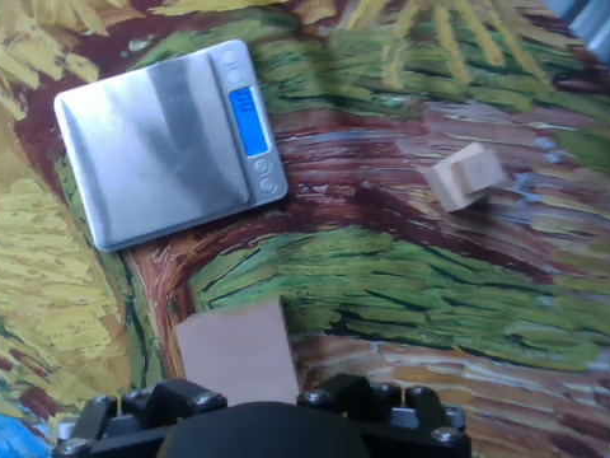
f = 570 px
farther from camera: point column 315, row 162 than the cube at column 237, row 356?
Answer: Yes.
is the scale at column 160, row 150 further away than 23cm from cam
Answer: Yes.
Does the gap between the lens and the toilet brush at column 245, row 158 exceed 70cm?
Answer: No toilet brush in this image.
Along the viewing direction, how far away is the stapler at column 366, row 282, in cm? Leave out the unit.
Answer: Not in the image.
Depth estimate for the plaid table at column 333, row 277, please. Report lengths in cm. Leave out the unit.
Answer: Not in view.
